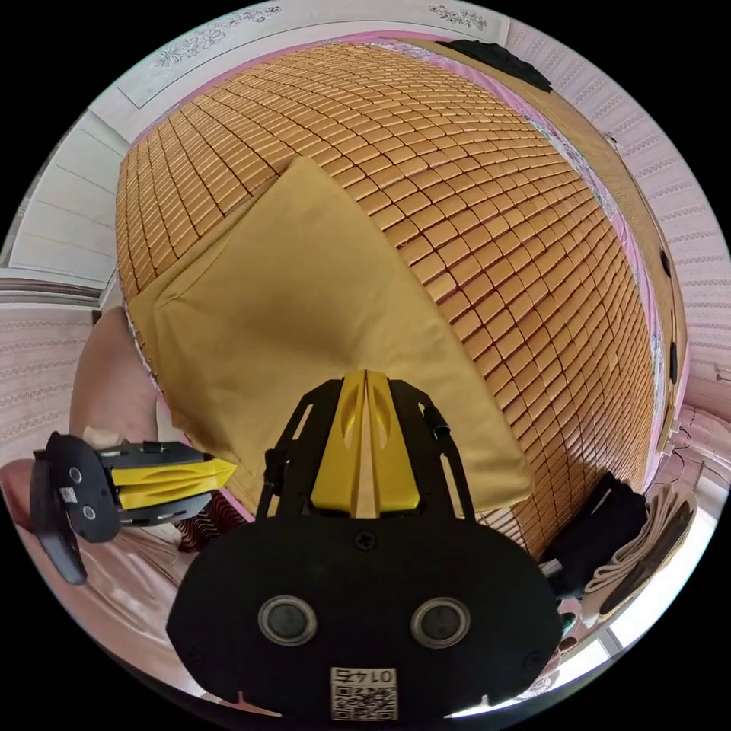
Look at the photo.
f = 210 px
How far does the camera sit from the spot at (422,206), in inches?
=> The depth is 7.8 inches.
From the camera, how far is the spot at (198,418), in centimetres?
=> That's 21.8 centimetres.
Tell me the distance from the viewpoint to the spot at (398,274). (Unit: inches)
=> Somewhere near 8.1 inches.
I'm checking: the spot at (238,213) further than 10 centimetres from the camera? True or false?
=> True.
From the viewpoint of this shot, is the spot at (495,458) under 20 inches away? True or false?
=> True.
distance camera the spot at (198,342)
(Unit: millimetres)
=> Estimated at 208 millimetres.
